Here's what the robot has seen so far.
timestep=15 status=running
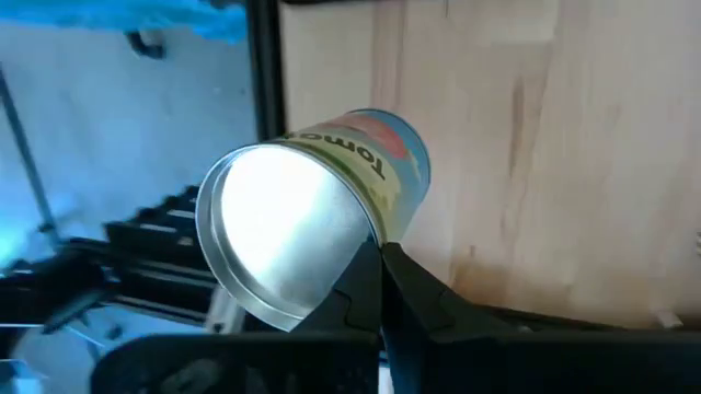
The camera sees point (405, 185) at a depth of 5.0 in.
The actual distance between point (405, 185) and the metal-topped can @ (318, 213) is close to 1.3 in.
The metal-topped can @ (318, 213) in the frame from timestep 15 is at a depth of 4.8 in.
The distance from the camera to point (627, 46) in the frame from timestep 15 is 8.4 in.
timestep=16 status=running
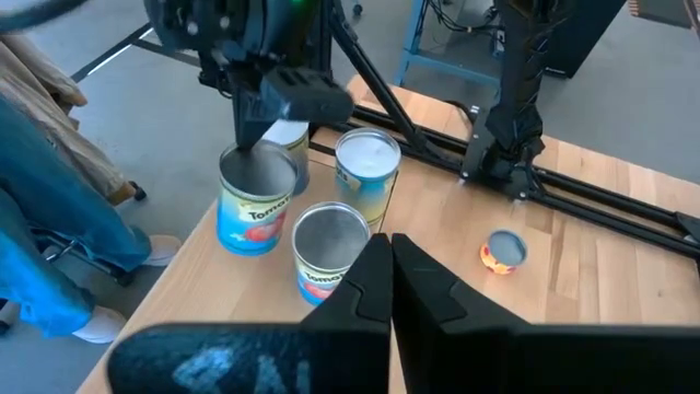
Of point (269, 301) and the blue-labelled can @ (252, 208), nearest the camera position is the blue-labelled can @ (252, 208).
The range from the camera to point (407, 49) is 72.7 in.
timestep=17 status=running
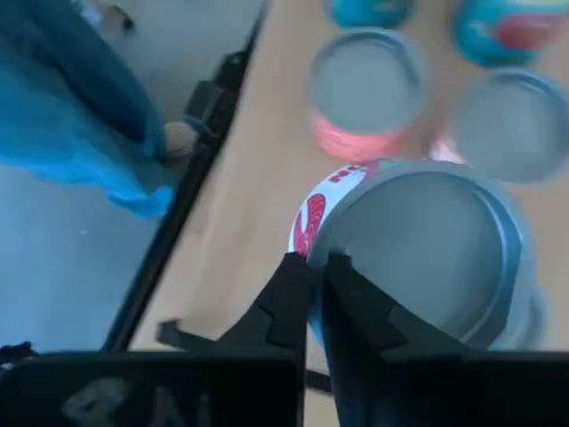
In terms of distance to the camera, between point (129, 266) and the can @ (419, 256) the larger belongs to point (129, 266).
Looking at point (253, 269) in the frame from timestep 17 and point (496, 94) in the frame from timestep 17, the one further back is point (253, 269) in the frame from timestep 17.
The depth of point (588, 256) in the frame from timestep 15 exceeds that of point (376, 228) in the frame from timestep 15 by 6.4 in.
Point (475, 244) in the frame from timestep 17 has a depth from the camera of 4.5 in.
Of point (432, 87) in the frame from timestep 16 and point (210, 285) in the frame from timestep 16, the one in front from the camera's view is point (210, 285) in the frame from timestep 16.
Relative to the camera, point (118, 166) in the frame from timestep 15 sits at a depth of 50.2 in.
